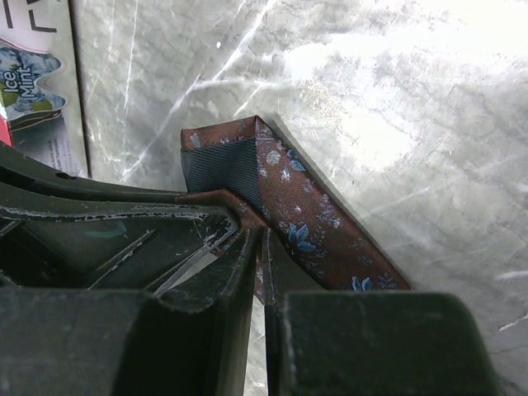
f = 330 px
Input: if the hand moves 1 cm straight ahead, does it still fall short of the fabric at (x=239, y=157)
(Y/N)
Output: Y
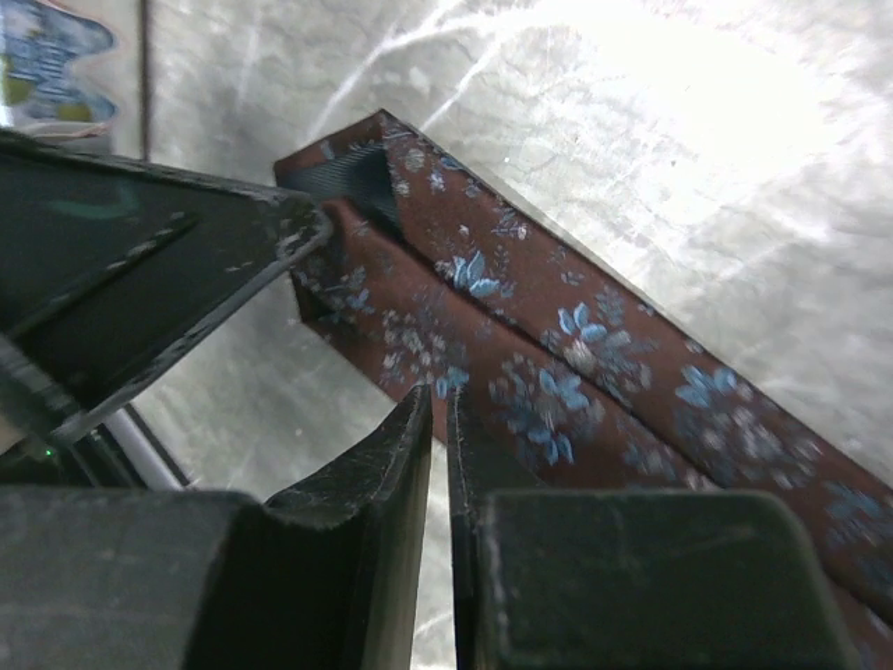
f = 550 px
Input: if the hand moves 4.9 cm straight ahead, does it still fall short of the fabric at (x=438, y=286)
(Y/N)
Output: N
